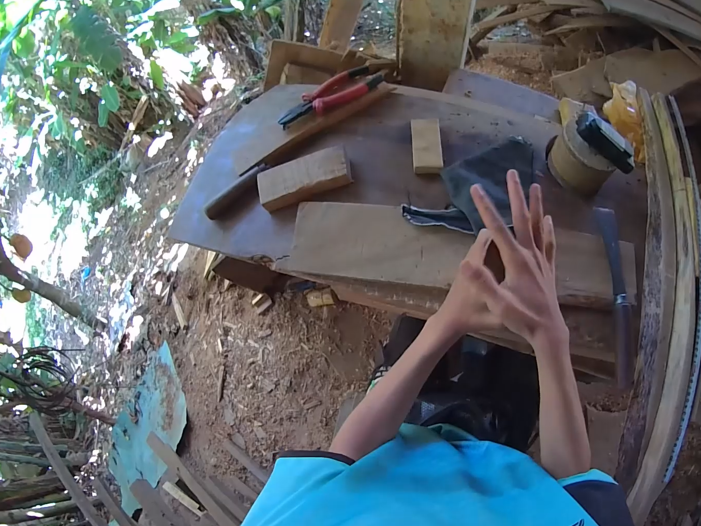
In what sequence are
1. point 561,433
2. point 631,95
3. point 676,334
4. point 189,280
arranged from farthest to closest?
point 189,280 → point 631,95 → point 676,334 → point 561,433

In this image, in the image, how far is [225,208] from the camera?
47.7 cm

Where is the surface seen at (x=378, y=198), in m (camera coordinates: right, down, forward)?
(0.037, -0.090, 0.434)

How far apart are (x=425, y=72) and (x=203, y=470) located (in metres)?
1.787

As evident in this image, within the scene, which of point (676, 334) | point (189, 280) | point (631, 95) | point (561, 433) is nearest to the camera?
point (561, 433)

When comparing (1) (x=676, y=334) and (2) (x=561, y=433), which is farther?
(1) (x=676, y=334)

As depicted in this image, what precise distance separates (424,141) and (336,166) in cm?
13.5

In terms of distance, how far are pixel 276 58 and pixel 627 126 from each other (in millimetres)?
744

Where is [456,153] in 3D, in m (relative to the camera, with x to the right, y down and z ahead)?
(0.154, -0.166, 0.437)

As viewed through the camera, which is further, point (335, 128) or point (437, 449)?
point (335, 128)

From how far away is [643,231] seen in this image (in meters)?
0.355

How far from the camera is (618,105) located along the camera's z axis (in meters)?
0.419

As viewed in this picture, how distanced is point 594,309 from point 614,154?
0.225 metres

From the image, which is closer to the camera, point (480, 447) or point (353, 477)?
point (353, 477)

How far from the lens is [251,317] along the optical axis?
130.3 cm

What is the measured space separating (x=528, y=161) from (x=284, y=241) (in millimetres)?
385

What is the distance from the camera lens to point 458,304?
0.322 metres

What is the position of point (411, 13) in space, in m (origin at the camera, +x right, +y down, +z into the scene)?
(0.111, -0.550, 0.532)

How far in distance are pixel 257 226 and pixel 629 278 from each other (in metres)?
0.558

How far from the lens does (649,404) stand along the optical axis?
10.07 inches

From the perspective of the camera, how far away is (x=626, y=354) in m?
0.279

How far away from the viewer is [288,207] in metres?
0.452

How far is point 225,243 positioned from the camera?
47.0 centimetres
